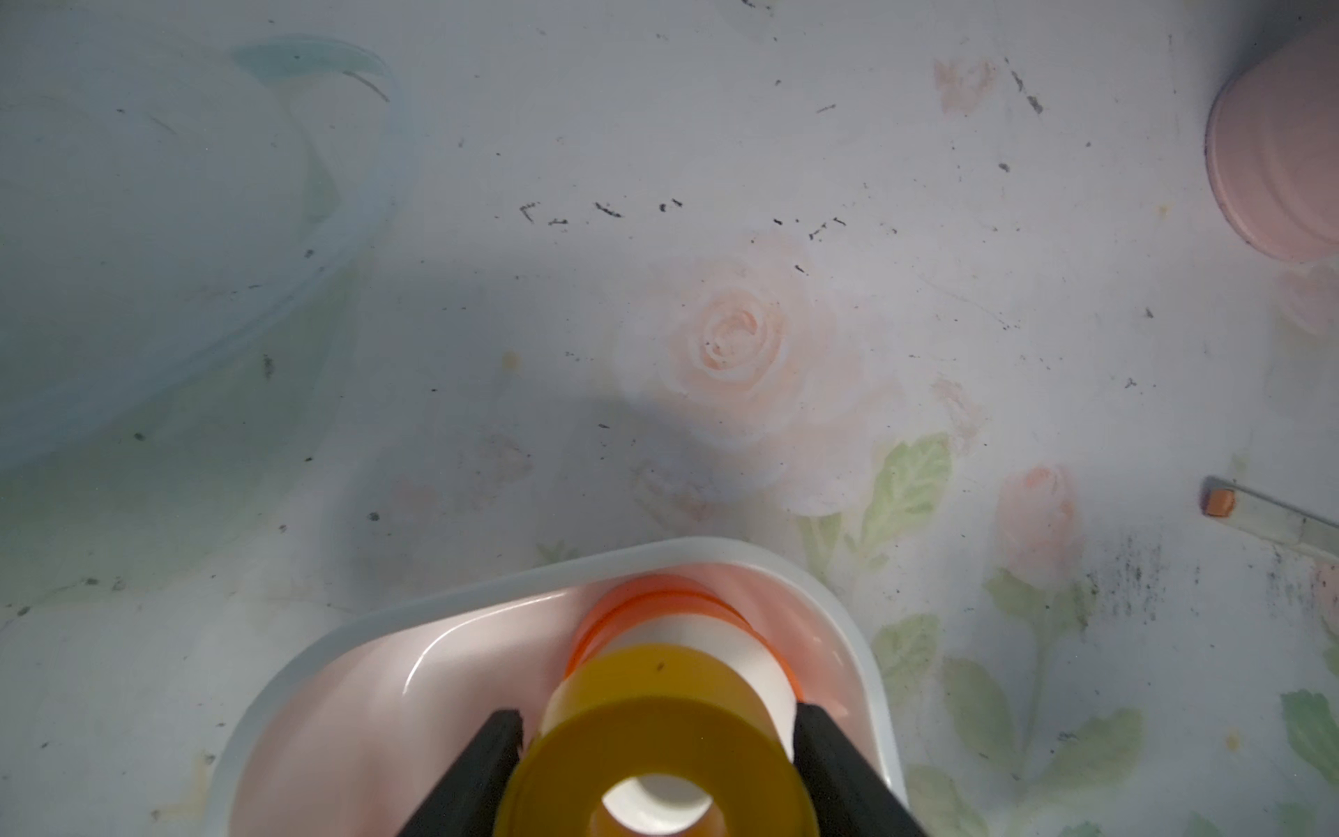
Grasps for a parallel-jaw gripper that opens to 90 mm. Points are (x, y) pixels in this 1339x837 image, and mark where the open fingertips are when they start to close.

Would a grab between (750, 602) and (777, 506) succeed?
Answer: Yes

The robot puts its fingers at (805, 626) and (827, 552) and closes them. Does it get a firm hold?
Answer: Yes

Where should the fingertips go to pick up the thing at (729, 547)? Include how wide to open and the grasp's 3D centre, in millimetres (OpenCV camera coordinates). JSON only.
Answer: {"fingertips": [[748, 591], [772, 515]], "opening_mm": 28, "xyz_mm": [41, 38, 181]}

